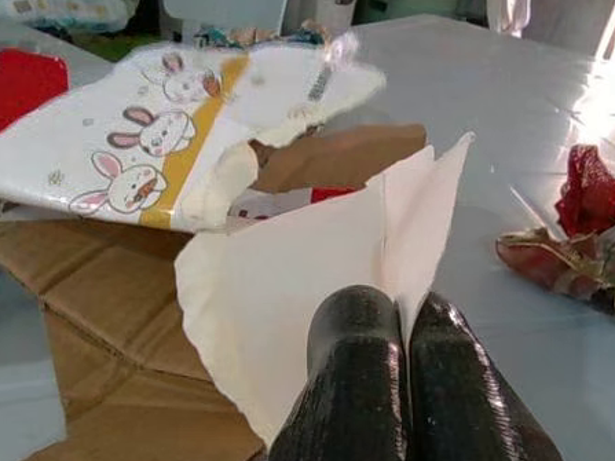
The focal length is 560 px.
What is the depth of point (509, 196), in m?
0.283
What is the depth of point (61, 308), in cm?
15.2
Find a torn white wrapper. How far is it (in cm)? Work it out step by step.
Location: (253, 282)
Edges: (204, 361), (463, 162)
Span in pixels = sqrt((463 - 204)^2 + (361 - 162)^2) = 327 px
True span ≈ 7.2 cm
Distance from the camera = focal length * true span / span in pixels = 560 * 7.2 / 327 = 12.3 cm
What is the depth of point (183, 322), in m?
0.140
